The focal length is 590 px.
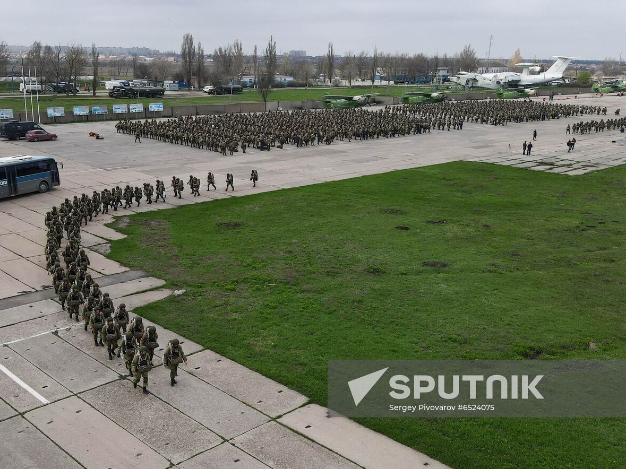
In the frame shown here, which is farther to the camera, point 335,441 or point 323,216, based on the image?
point 323,216

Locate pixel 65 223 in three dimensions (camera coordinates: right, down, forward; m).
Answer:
(-9.52, -0.42, 22.51)

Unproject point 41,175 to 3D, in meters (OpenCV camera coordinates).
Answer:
(-13.87, -2.99, 29.85)

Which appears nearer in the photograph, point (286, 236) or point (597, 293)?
point (597, 293)

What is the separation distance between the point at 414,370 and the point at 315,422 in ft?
9.73

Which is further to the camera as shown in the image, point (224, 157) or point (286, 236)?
point (224, 157)

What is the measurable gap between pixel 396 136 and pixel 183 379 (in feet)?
154

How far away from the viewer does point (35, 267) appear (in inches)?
786

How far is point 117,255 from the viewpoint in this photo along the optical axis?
21.3 meters

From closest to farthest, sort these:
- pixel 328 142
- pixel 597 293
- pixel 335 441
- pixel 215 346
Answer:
pixel 335 441 < pixel 215 346 < pixel 597 293 < pixel 328 142

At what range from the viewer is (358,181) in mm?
34811

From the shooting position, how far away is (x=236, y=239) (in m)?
23.3

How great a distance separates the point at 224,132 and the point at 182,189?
19.8 meters

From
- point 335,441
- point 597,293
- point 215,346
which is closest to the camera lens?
point 335,441

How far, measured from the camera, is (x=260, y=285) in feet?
60.5

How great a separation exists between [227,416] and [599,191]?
29.1m

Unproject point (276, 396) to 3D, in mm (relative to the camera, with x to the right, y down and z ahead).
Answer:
(-757, 3387, 12354)

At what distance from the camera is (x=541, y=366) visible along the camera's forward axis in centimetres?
1366

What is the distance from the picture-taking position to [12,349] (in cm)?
1417

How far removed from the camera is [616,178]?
124ft

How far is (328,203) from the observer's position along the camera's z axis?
1146 inches

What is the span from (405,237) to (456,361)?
411 inches

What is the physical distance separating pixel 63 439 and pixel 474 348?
30.5 feet
